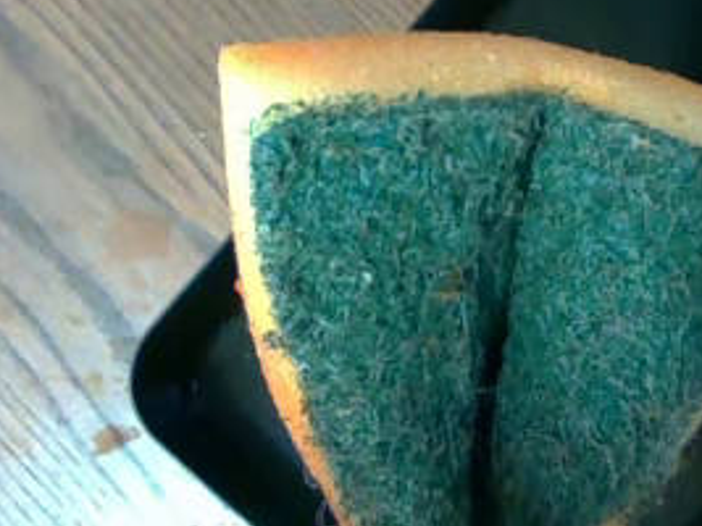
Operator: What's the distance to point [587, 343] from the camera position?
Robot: 2.8 in
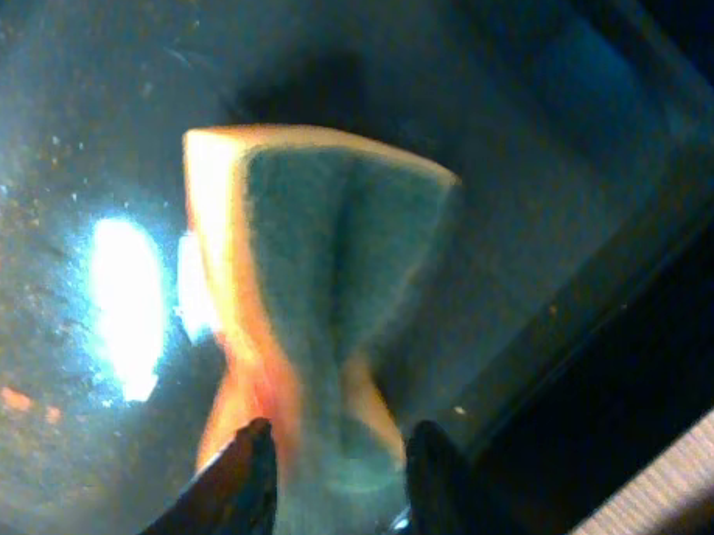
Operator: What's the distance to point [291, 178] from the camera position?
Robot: 4.0 in
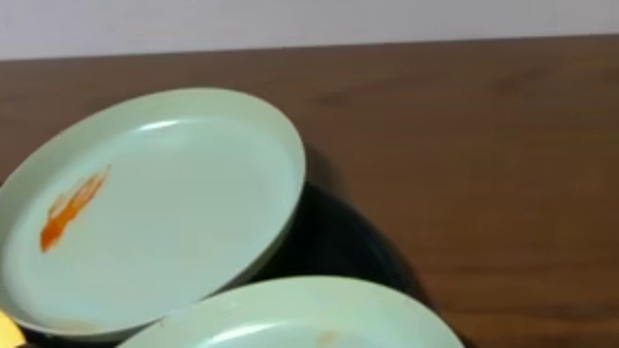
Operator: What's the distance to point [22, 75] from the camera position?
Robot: 26.1 in
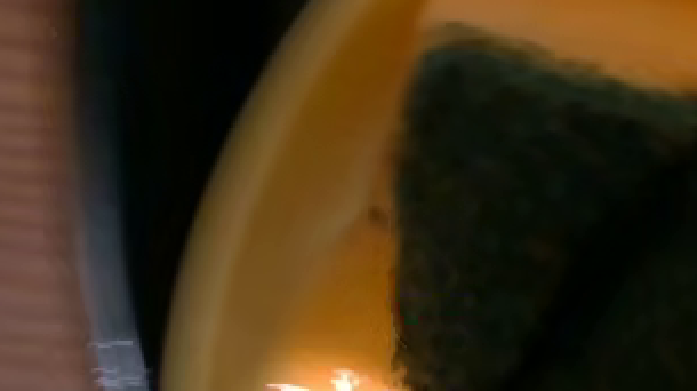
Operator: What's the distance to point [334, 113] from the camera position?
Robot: 3.6 in
